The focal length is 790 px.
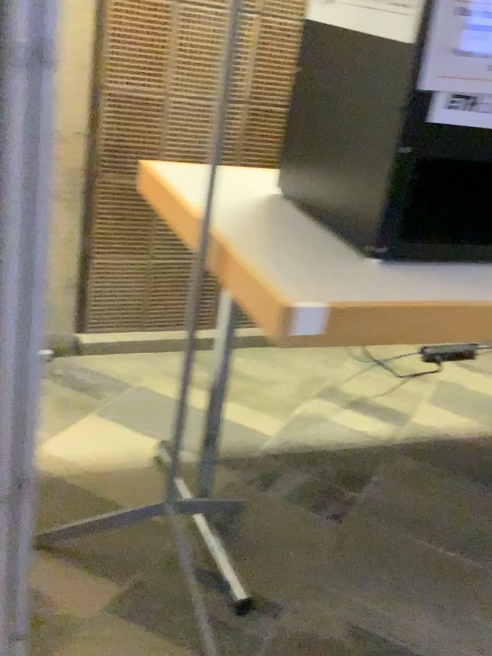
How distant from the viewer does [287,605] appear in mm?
1639

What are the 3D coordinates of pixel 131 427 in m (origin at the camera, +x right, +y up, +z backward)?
(-0.31, -0.27, -2.14)

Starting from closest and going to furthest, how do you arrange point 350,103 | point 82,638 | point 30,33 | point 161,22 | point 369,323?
point 30,33, point 369,323, point 350,103, point 82,638, point 161,22

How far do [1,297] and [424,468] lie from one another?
4.88 feet

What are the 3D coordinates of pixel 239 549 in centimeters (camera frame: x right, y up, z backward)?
(-2, -50, -178)

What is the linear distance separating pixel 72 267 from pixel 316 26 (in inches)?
47.0

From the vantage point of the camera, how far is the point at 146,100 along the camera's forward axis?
2.29 metres

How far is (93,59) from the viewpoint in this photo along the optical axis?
7.14ft

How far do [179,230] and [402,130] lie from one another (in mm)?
441

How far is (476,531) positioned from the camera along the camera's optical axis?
6.45 feet

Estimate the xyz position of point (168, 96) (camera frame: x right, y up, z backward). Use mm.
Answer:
(-226, 675, -2310)

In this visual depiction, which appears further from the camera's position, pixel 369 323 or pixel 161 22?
pixel 161 22

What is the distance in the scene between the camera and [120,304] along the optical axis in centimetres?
252

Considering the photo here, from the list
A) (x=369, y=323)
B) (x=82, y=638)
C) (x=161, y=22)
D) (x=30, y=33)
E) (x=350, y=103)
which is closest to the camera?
(x=30, y=33)

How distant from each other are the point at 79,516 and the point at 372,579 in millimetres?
662

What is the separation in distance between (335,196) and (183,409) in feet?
1.88

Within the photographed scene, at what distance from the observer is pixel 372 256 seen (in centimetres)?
142

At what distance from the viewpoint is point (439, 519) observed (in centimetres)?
199

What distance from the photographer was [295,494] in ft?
6.56

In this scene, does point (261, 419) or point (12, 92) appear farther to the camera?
point (261, 419)

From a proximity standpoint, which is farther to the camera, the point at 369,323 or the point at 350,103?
the point at 350,103

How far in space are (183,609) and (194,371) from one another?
92 centimetres

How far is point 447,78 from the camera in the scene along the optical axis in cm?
128
